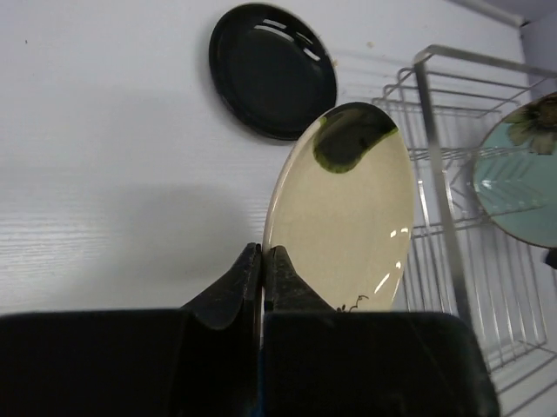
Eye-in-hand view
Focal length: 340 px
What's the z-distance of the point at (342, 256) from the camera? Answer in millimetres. 193 millimetres
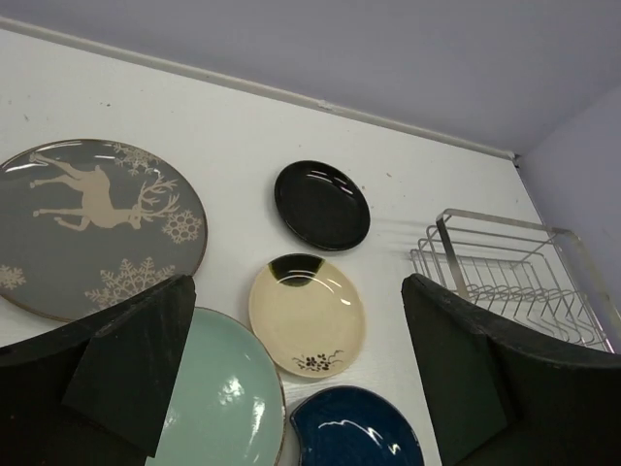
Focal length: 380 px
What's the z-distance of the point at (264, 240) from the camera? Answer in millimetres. 485 millimetres
